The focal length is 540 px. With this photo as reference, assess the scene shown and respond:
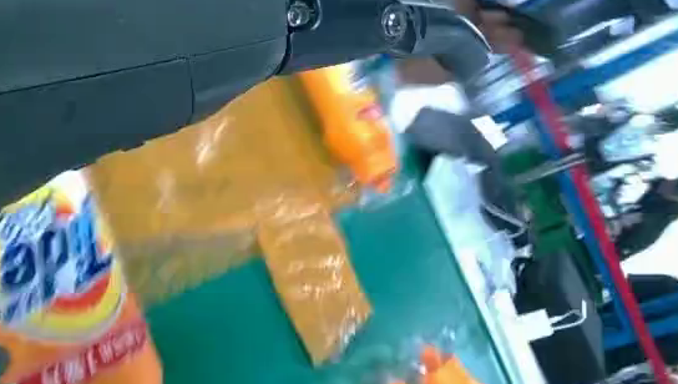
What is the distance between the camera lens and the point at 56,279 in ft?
0.72

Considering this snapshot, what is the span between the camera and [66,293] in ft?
0.72

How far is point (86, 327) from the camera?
0.730 feet

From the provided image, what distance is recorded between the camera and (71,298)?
0.22 meters

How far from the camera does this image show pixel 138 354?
0.792ft

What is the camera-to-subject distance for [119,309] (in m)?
0.24

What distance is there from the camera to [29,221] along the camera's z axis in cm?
21.6

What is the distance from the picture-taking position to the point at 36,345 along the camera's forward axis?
20.6cm

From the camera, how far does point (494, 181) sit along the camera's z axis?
1.11 m
